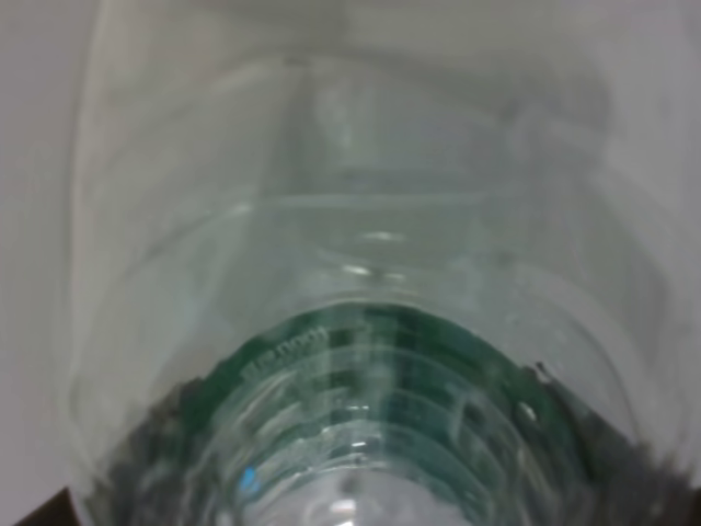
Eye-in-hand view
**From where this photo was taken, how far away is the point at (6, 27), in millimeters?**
257 mm or so.

